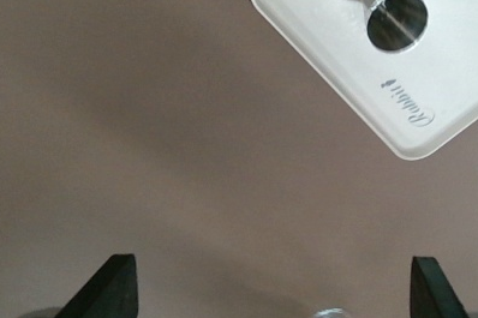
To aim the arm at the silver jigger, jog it eight centimetres to the right and eleven centimetres up.
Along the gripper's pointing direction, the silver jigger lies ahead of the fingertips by eighteen centimetres.
